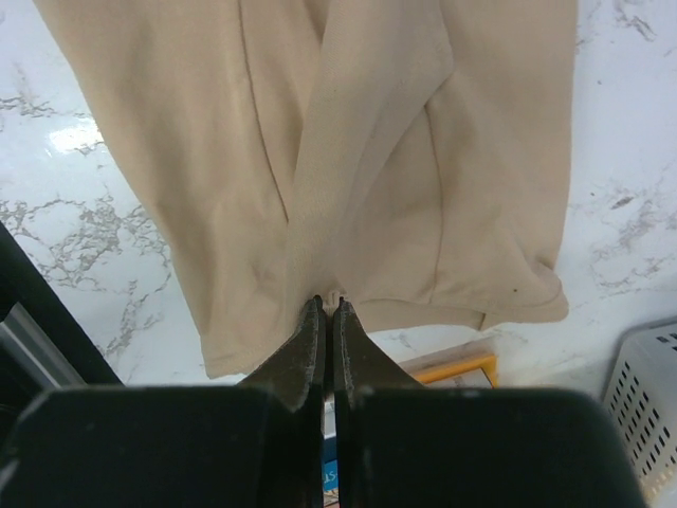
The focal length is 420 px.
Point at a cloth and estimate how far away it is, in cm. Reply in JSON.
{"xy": [248, 111], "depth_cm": 20.7}
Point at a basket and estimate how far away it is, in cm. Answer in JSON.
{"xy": [640, 399], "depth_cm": 30.2}
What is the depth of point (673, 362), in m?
0.283
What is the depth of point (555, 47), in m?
0.203
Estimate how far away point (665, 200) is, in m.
0.269
